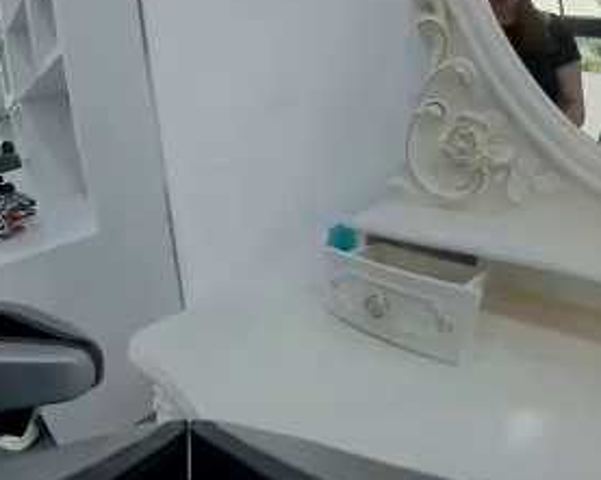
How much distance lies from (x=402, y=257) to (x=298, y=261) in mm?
198

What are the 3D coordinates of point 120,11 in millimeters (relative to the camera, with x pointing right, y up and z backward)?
(-441, 633, -693)

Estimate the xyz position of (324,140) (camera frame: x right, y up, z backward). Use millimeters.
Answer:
(48, 183, -613)

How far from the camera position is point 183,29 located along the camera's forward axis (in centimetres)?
70.7

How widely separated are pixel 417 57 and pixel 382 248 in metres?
0.30

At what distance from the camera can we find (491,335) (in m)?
0.37

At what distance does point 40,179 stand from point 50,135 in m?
0.19

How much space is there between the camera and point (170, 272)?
0.99 metres

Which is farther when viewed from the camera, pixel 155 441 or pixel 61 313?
pixel 61 313

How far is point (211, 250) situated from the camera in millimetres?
899

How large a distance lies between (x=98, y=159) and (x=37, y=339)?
30.95 inches

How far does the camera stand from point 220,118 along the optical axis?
734 millimetres

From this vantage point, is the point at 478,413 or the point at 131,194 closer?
the point at 478,413

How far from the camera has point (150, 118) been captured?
33.03 inches

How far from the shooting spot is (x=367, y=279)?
355 millimetres

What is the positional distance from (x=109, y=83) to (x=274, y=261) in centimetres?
63.7

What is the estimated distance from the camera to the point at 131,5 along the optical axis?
2.336 ft

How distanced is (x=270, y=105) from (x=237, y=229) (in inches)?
12.23

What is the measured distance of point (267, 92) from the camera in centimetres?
64.6

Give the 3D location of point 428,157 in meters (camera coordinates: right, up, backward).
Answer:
(0.188, 0.117, -0.484)

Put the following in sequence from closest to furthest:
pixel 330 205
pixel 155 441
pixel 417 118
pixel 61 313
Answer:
pixel 155 441 < pixel 417 118 < pixel 330 205 < pixel 61 313

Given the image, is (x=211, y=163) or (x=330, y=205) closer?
(x=330, y=205)

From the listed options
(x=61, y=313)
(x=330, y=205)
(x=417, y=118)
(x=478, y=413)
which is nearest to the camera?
(x=478, y=413)
